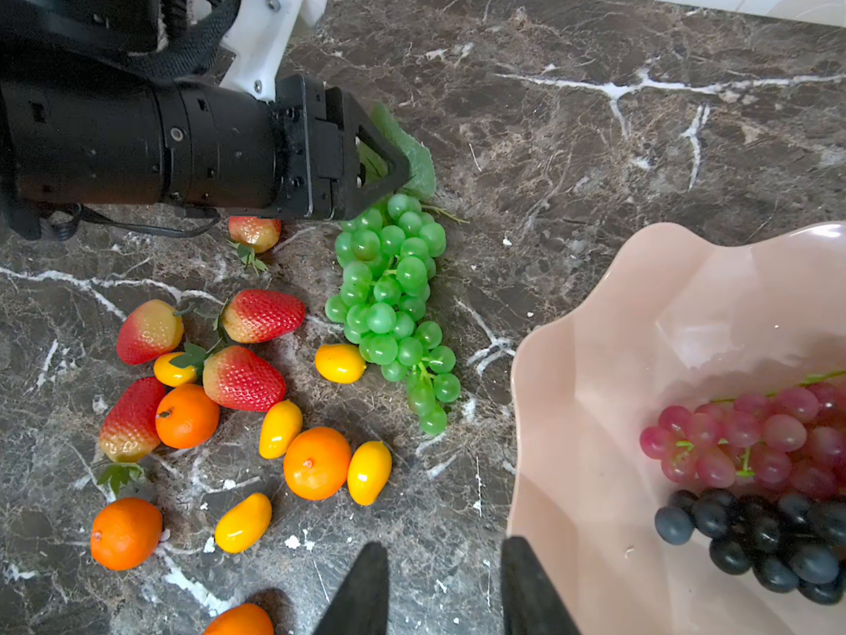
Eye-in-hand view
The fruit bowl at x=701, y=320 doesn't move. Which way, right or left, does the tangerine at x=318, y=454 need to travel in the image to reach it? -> right
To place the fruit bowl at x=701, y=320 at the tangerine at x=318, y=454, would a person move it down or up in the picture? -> down
